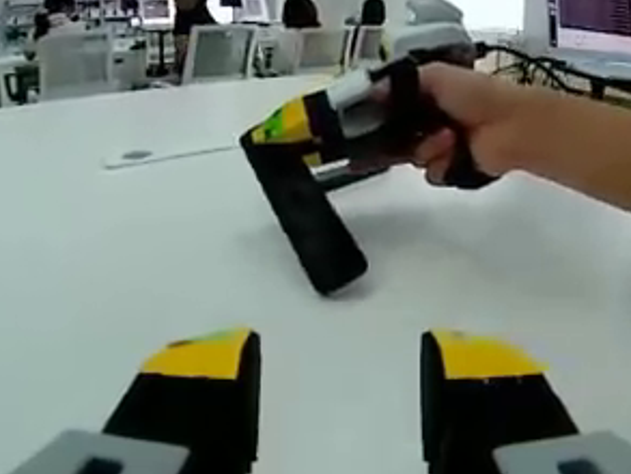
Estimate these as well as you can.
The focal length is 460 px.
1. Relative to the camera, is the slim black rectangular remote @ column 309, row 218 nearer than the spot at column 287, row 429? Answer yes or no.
no
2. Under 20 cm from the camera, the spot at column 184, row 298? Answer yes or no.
no
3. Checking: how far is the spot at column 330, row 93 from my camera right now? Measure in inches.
12.2 in
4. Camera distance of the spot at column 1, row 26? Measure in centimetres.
440.4 cm
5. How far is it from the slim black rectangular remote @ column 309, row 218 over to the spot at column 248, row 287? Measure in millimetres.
62 mm
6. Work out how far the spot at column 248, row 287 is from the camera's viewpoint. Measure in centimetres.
29.4 cm
